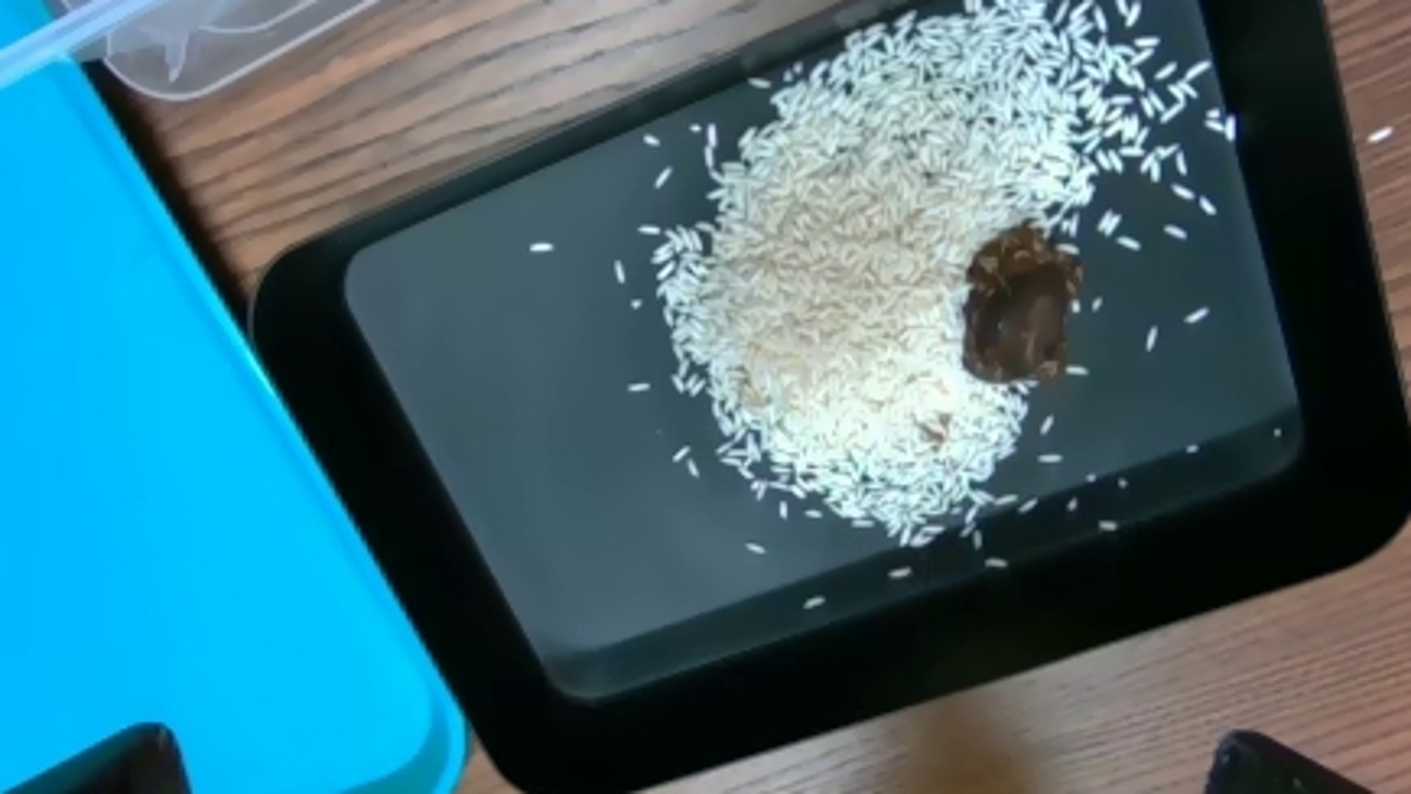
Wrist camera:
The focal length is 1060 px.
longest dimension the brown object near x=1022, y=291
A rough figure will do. 4 cm
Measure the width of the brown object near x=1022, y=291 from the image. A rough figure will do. 3 cm
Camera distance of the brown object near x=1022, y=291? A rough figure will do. 28 cm
